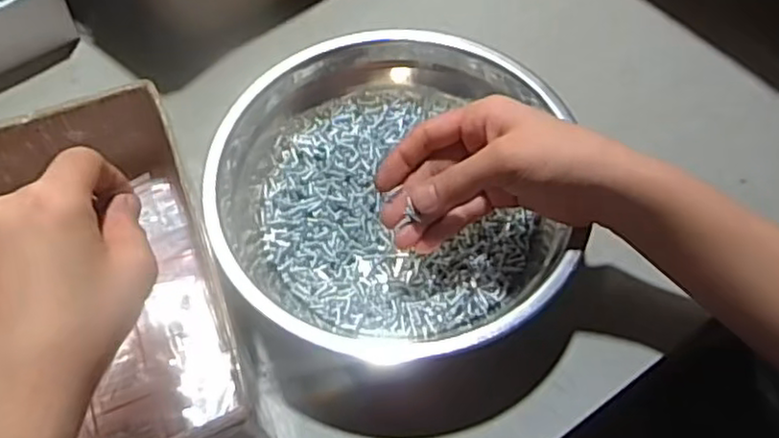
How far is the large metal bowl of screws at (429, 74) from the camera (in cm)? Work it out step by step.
Endpoints: (206, 230), (571, 230)
Actual size ~ 25.7 cm
Size in the image = 571 - 206 = 365 px
Focal length ~ 680 px
Distance = focal length * actual size / size in the image = 680 * 25.7 / 365 = 47.9 cm
